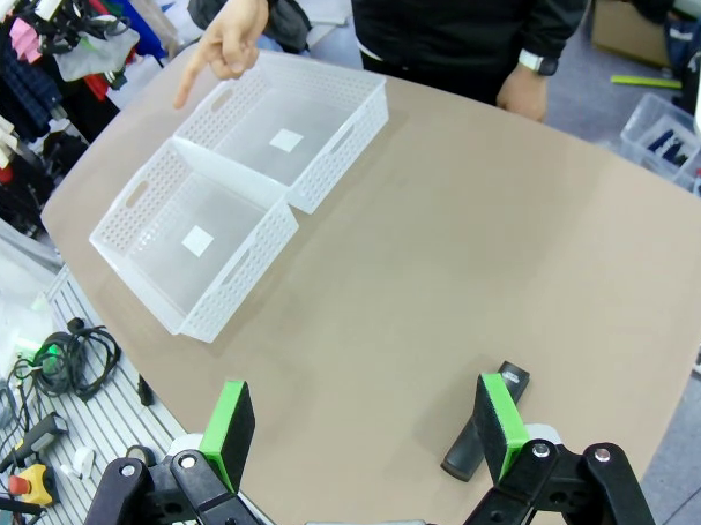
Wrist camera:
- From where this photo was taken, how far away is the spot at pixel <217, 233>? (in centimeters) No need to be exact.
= 59
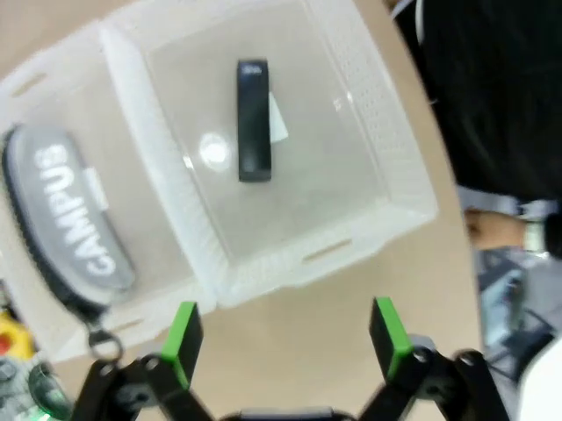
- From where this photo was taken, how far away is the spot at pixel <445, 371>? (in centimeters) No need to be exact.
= 9
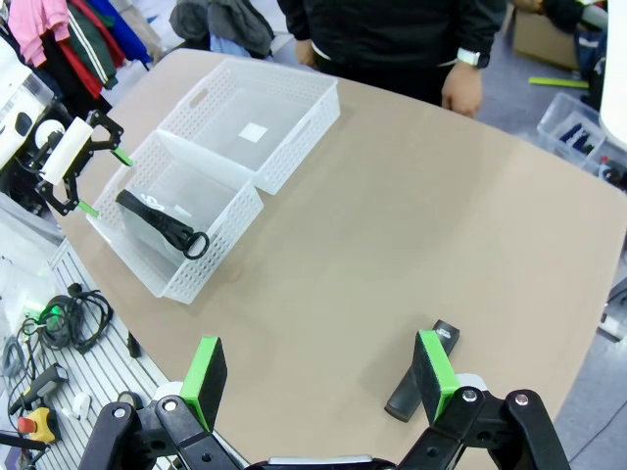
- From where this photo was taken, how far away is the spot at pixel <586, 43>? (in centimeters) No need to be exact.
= 127
